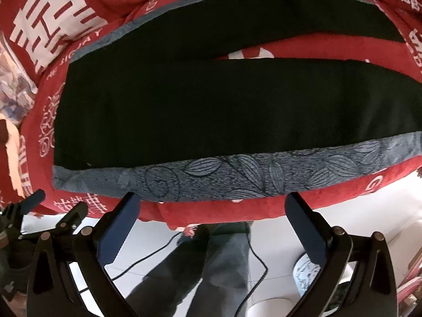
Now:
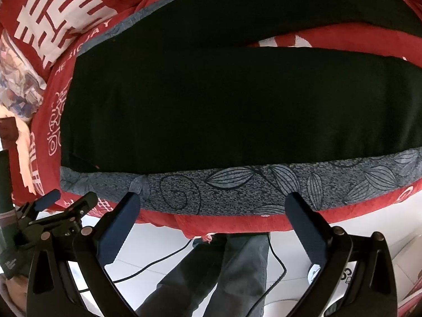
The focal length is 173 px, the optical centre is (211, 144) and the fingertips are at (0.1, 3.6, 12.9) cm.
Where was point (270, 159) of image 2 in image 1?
[236, 150]
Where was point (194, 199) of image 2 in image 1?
[174, 187]
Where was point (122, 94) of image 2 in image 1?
[112, 98]
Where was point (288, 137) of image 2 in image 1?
[250, 131]
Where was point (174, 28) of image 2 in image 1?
[159, 42]
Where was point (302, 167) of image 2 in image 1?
[263, 156]
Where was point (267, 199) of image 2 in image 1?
[235, 184]
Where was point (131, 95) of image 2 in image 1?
[120, 99]
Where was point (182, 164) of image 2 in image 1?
[162, 156]
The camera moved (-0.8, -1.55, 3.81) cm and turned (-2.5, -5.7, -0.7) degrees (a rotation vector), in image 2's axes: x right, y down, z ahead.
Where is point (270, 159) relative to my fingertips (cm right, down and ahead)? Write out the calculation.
Same point in image 1: (236, 150)
Lens distortion: too large to triangulate
Depth ≈ 15.7 cm
Right of the camera ≈ 5.6 cm
Down from the camera ≈ 1.4 cm
Offset = (right, down, depth) - fingertips = (5.6, 1.4, 15.7) - (0.1, 3.6, 12.9) = (5.5, -2.2, 2.8) cm
Would the fingertips close on that exact spot? no
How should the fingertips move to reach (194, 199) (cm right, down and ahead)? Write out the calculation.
Same point in image 1: (174, 187)
Lens distortion: small
Corrected for the turn = (174, 187) rotated by (2.5, 5.7, 0.7) degrees = (191, 178)
Shift in y = 178 - 199 = -21 px
Pixels from centre = 178 - 144 = 34 px
Depth = (focal length × move down - pixels from centre × move ahead) / shift = (173 × (-1.55) - 34 × 3.81) / (-21) = (-268.15 - 129.54) / (-21) = -397.69 / (-21) = 18.9 cm
Right of the camera ≈ -2.0 cm
Down from the camera ≈ 6.3 cm
Offset = (right, down, depth) - fingertips = (-2.0, 6.3, 18.9) - (0.1, 3.6, 12.9) = (-2.1, 2.7, 6.0) cm
Would the fingertips close on that exact spot? no
